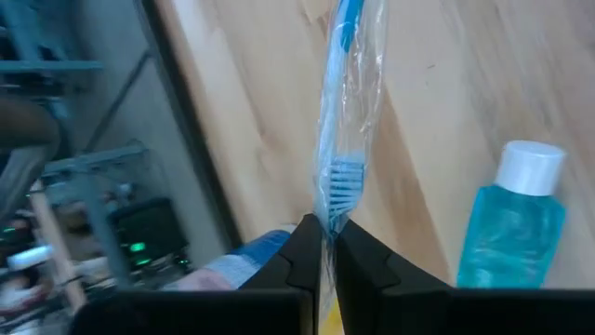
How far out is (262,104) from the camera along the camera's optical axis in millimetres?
271

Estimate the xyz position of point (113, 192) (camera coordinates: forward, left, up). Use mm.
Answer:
(2958, 1838, -215)

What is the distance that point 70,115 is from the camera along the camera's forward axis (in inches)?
143.83

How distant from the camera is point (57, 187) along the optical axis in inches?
98.85

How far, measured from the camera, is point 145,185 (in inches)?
116.19

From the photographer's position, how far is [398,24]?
0.173 meters

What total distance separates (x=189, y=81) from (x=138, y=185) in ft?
10.377

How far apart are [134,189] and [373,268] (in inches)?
141.05

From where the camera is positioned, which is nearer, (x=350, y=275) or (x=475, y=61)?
(x=350, y=275)

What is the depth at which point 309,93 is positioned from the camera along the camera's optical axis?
0.231 meters

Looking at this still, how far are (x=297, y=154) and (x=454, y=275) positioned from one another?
0.475 feet

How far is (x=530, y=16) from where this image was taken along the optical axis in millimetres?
134

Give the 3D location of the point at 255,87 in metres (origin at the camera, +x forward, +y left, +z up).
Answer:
(0.270, 0.040, 0.075)

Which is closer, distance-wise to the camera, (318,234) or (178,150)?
(318,234)

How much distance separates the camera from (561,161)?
13.6 cm

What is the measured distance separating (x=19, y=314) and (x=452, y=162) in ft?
10.415

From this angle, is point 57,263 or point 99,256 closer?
point 57,263

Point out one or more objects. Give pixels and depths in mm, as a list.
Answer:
- wrapped blue toothbrush [339, 102]: 95 mm
